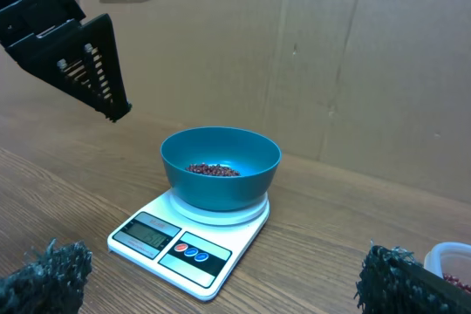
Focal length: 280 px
the white scale @ (183, 241) L/R: left
end effector lateral offset to the blue bowl @ (234, 147): right 0.6 centimeters
tool tip to the blue bowl @ (234, 147) along axis: 36.5 centimeters
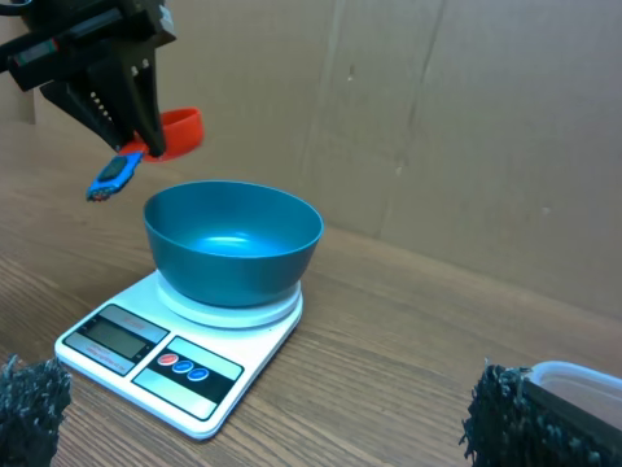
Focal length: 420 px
the white scale @ (178, 352) L/R: left
end effector lateral offset to the orange scoop @ (183, 131): left 7.2 centimeters
tool tip to the white scale @ (178, 352) along axis: 19.3 centimeters
